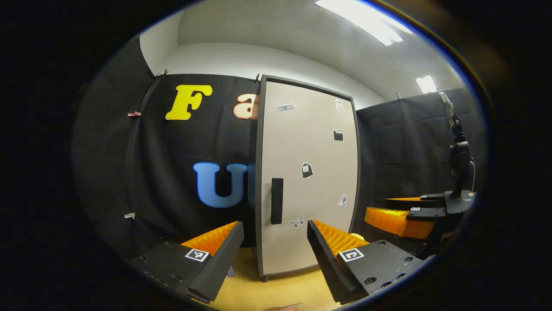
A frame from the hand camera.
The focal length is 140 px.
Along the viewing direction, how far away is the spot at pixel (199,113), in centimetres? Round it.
Around 74 cm.
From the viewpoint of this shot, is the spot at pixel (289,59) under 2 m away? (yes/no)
Yes.
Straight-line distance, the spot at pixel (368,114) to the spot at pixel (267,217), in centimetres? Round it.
Around 154 cm.
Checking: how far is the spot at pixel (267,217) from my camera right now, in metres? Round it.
Around 0.35 m.
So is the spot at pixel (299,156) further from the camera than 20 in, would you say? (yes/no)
No.
